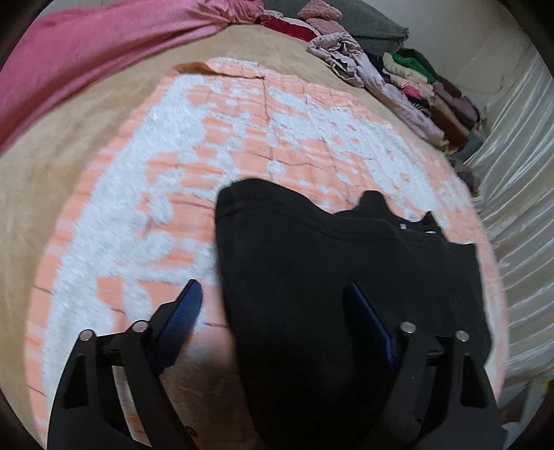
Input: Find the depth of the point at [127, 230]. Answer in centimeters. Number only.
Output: 11.1
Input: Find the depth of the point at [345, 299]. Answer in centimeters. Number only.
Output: 11.0
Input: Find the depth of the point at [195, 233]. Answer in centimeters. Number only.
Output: 12.9
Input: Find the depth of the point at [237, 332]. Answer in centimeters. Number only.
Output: 9.5
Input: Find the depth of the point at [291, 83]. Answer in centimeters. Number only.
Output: 33.8
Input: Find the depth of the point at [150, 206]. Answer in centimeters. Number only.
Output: 12.4
